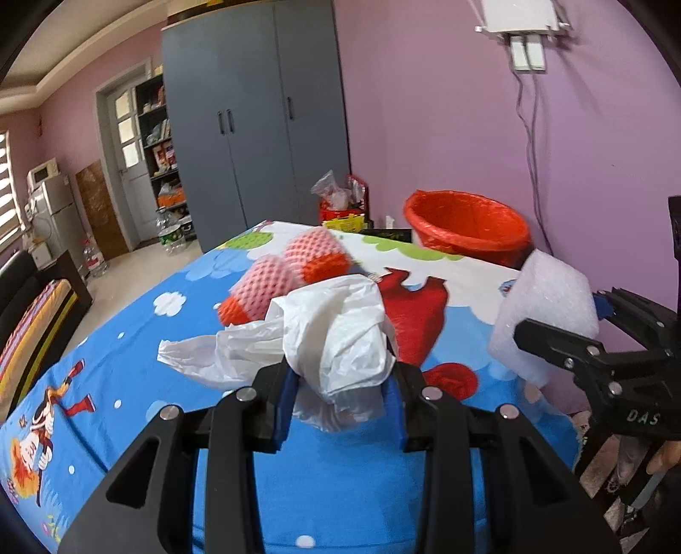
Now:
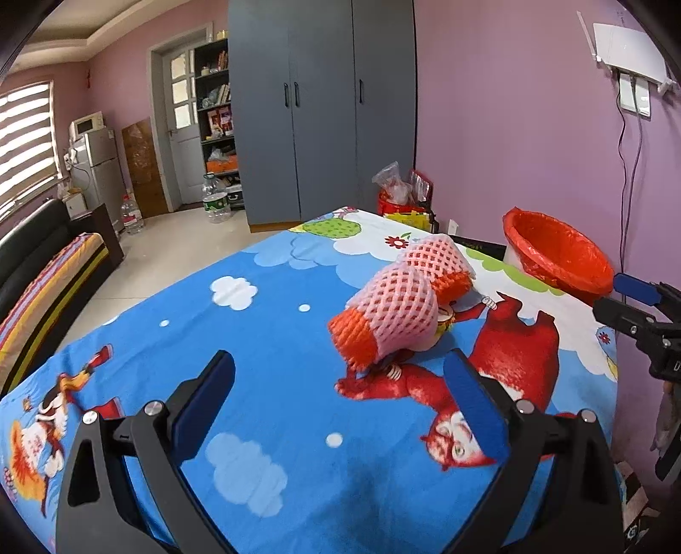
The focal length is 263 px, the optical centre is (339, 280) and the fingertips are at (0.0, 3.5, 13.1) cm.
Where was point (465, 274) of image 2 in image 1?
[336, 255]
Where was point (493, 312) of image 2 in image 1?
[377, 284]
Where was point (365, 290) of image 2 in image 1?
[239, 280]
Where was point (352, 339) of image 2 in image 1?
[229, 316]
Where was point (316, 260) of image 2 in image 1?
[231, 269]
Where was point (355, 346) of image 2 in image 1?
[232, 320]
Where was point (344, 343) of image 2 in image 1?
[224, 319]
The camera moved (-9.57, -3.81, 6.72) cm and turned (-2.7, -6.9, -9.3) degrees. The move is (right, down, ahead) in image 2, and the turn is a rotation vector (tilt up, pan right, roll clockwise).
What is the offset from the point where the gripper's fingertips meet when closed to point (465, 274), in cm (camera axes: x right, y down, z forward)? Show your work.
Same point in image 1: (336, 255)
Lens distortion: too large to triangulate
Depth by eye ~ 26.9 cm
Right of the camera ~ 14.0 cm
Down from the camera ~ -0.6 cm
Offset = (right, down, depth) - fingertips = (14.0, -0.6, 26.9) - (0.0, 3.5, 13.1) = (14.0, -4.1, 13.8) cm
Would the fingertips close on that exact spot? no
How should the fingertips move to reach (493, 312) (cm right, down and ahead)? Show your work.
Same point in image 1: (377, 284)
Lens distortion: too large to triangulate
Depth by eye ~ 28.1 cm
Right of the camera ~ 18.9 cm
Down from the camera ~ 3.9 cm
Offset = (right, down, depth) - fingertips = (18.9, 3.9, 28.1) - (0.0, 3.5, 13.1) = (18.9, 0.4, 15.0) cm
Would the fingertips close on that exact spot? no
